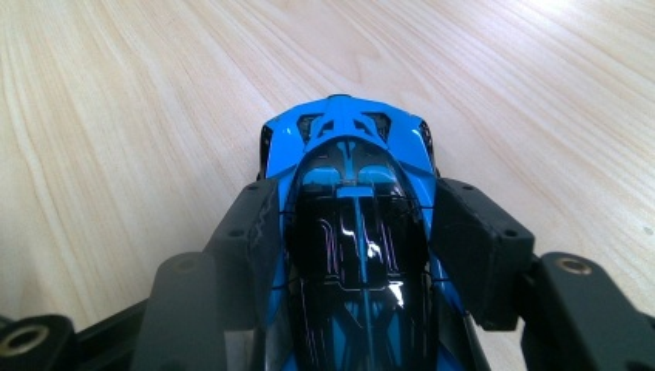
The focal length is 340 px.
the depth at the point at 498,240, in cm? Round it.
approx. 7 centimeters
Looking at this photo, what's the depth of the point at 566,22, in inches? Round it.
approx. 8 inches
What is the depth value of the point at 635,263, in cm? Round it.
approx. 13 centimeters
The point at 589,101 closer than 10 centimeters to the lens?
no
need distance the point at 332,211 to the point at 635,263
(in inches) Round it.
approx. 5 inches
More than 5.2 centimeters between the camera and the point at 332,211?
yes
